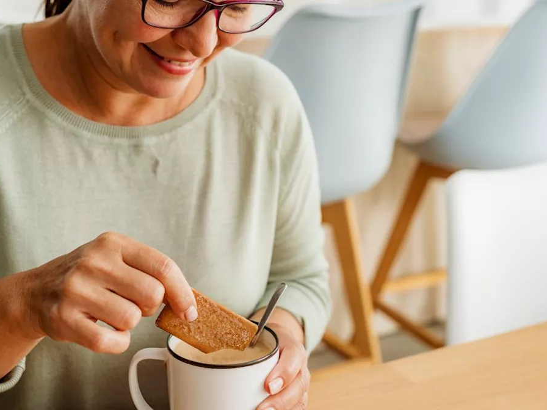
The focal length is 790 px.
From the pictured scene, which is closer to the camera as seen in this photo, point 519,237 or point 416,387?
point 416,387

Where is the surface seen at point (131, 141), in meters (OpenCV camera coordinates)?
(-0.17, -0.08, 0.94)

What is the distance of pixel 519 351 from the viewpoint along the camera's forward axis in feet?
3.11

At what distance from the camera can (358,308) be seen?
213 centimetres

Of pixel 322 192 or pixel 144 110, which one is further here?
pixel 322 192

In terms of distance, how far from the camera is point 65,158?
916mm

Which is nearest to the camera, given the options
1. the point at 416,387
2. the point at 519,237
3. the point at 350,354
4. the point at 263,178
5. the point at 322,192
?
the point at 416,387

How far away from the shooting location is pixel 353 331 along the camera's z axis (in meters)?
2.32

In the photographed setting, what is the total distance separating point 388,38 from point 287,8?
2.11ft

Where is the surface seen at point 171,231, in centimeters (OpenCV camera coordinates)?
(-13, 3, 96)

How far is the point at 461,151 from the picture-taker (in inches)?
80.7

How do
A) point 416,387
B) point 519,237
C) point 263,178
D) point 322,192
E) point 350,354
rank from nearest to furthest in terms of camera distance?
point 416,387, point 263,178, point 519,237, point 322,192, point 350,354

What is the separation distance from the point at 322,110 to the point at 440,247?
3.61ft

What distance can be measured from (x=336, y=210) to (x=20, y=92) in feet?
4.03

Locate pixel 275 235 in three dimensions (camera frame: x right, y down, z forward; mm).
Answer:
(3, 41, 1054)

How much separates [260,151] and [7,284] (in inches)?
15.6

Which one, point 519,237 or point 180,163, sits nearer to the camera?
point 180,163

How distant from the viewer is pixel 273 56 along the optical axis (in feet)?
5.50

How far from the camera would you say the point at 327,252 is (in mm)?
2409

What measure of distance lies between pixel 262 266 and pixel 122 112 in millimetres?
268

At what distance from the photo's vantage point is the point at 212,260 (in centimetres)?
98

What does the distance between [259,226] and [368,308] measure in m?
1.17

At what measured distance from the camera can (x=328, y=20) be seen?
1632mm
